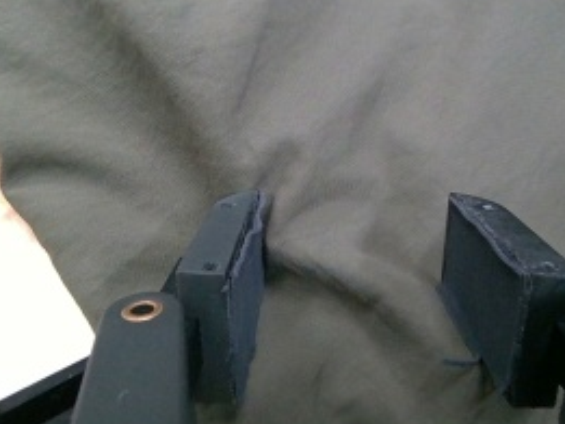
Point (503, 342) appears at a camera distance of 0.077 m.
Point (511, 245) sits 0.077 m from the camera.
Point (55, 14) lies at a distance from point (511, 245) of about 0.139 m.
Measured point to point, point (507, 262) and point (542, 297) are 0.008 m apart.
